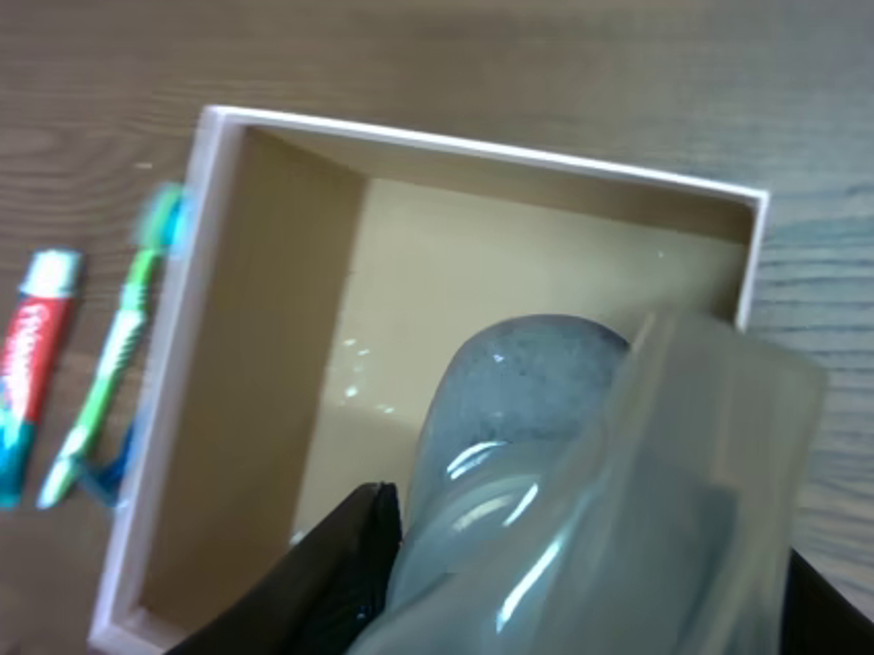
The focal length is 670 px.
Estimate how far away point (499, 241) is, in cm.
31.1
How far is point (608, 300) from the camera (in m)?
0.294
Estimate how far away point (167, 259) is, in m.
0.362
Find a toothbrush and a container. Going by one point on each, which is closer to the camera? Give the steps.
Toothbrush: pixel (156, 235), depth ≈ 36.6 cm
Container: pixel (378, 237), depth ≈ 32.9 cm
Comparison: 32.9 < 36.6
Closer to the camera: container
